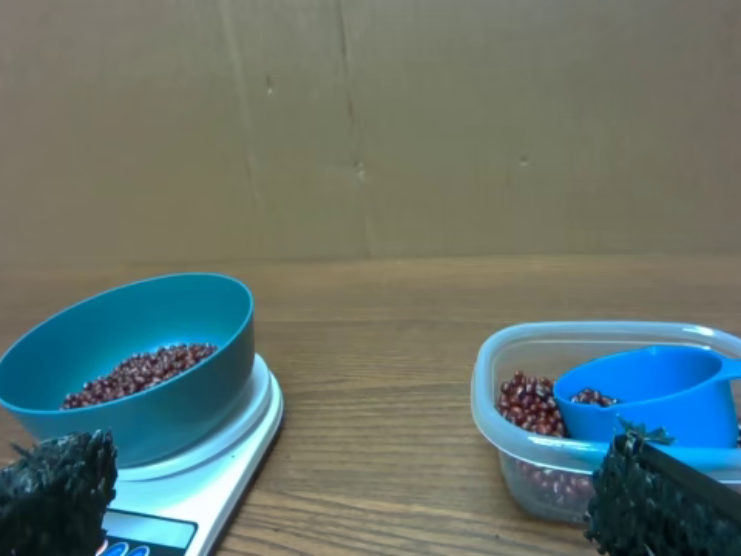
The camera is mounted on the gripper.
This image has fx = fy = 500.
How much left-right adjustment before the fingers are lined up with the bowl at pixel (172, 309)? Measure in cm. Roughly is fine.
Answer:
16 to the left
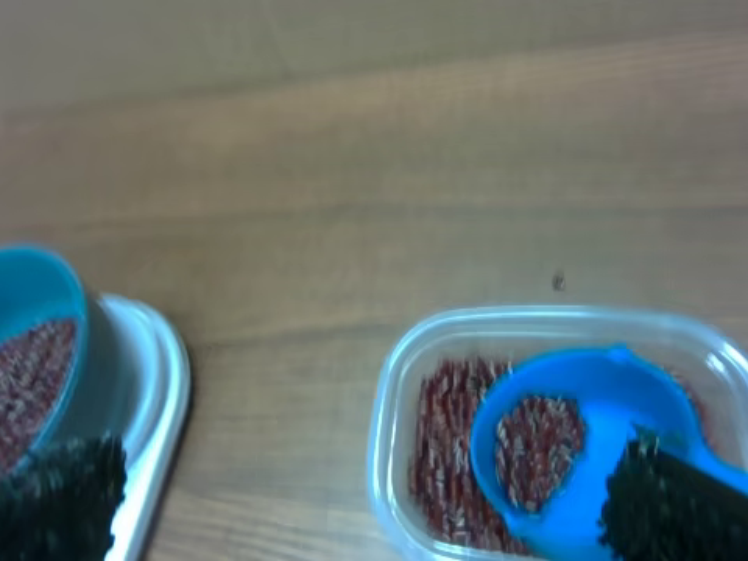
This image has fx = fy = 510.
How much left-right adjustment before the fingers are lined up with the blue scoop at pixel (628, 396)? Measure in cm. Roughly is fine.
Answer:
12 to the right
